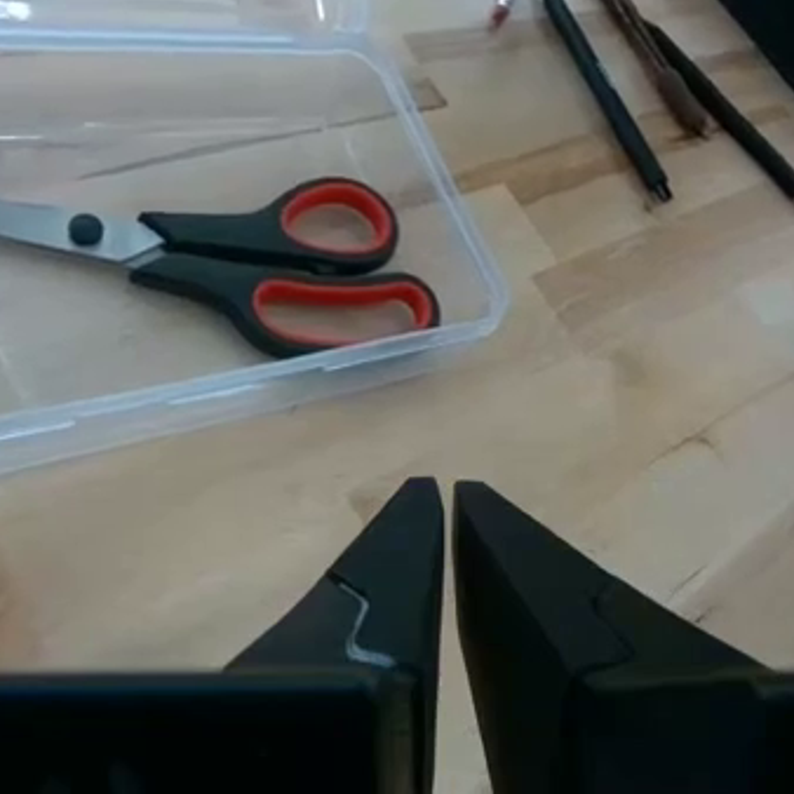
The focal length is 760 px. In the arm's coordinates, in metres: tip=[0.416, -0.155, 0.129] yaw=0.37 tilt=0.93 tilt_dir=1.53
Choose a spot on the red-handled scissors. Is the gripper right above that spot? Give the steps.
Red-handled scissors: pixel (236, 259)
Where the gripper would land: (200, 635)
Offset right in the image ≈ -0.002 m
Offset up in the image ≈ 0.122 m
Image right, in the arm's axes = (cos(yaw), sin(yaw)) = (cos(0.37), sin(0.37)) = (0.932, 0.362)
Image up, in the arm's axes = (-sin(yaw), cos(yaw)) = (-0.362, 0.932)
Move = offset right × image right + offset up × image up = -0.002 × (0.932, 0.362) + 0.122 × (-0.362, 0.932) = (-0.046, 0.113) m
Goal = tip + move = (0.416, -0.155) + (-0.046, 0.113) = (0.370, -0.042) m
Distance to move = √((-0.046)² + 0.113²) = 0.122 m
Lined up (within 0.02 m)? 0.122 ≥ 0.02, so no
